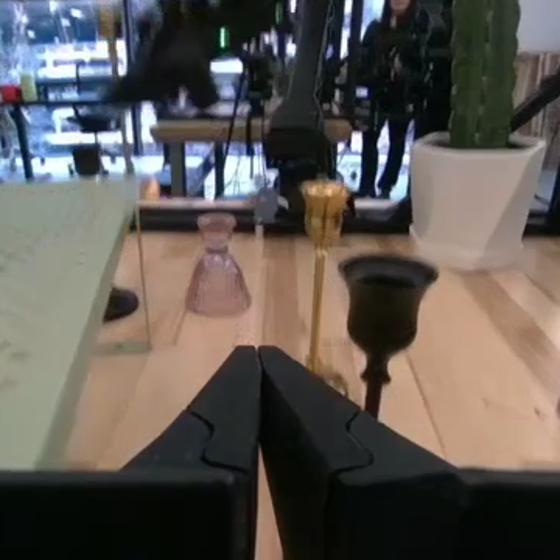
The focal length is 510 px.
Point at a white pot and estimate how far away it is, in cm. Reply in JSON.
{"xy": [475, 185], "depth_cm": 56.6}
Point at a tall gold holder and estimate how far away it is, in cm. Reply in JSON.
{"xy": [325, 193], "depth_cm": 33.3}
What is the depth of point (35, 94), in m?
4.303
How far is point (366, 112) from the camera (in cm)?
218.3
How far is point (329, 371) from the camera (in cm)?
42.9
